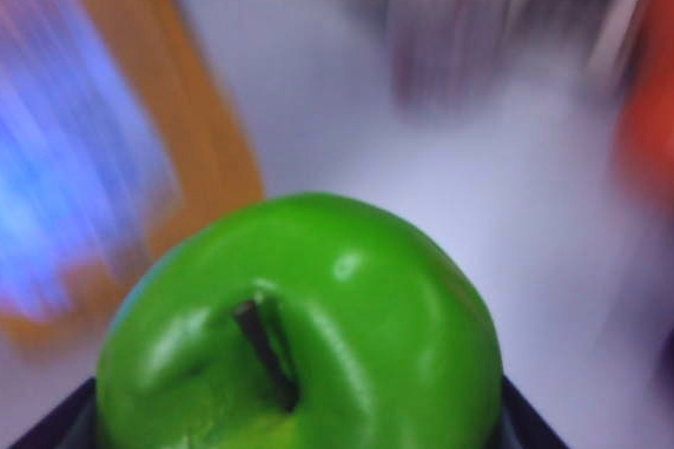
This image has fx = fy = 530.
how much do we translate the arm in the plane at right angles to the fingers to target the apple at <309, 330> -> 0.3cm right, 1.7cm up
